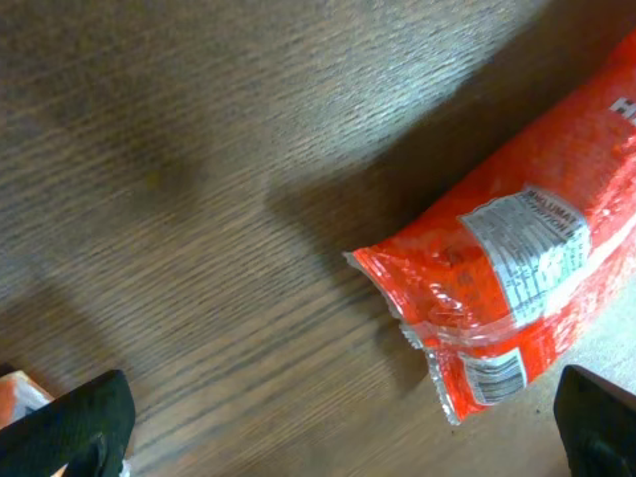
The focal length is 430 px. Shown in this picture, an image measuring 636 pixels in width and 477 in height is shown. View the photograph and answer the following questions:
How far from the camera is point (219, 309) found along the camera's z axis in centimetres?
13.7

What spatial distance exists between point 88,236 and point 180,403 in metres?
0.065

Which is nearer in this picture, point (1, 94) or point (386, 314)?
point (1, 94)

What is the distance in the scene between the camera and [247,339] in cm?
14.6

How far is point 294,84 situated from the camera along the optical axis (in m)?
0.118

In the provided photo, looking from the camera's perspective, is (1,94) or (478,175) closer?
(1,94)

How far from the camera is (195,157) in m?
0.116

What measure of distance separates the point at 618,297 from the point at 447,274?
177 mm

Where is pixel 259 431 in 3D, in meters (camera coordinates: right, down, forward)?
(-0.022, 0.073, 0.165)

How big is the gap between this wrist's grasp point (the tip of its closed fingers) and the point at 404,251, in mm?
44

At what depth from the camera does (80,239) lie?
11.4 cm

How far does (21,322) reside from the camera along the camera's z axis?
0.382ft

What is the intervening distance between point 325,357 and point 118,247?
83 mm

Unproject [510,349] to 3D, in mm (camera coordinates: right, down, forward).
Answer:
(64, 37, 137)

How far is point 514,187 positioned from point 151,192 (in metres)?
0.105

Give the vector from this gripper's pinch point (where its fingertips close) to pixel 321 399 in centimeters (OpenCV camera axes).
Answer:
(-0.4, 3.0, 7.6)

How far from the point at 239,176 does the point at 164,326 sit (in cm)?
5.1

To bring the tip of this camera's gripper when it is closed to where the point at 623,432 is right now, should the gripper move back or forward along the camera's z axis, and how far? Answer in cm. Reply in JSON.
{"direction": "back", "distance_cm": 2.6}

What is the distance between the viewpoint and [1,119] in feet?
0.321

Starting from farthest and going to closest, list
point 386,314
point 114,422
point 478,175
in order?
1. point 386,314
2. point 478,175
3. point 114,422

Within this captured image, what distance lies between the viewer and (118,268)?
0.395 ft

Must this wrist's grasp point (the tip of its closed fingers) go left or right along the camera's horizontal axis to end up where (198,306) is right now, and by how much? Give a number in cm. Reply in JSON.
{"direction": "left", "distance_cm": 4.2}

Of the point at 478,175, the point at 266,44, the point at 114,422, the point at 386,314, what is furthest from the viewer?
the point at 386,314

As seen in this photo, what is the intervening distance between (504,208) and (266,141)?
72mm

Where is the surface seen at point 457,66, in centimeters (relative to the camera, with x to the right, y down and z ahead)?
(4.5, -5.5, 13.5)

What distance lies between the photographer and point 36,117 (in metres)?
0.100

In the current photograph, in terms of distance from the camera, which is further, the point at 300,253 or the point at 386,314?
the point at 386,314
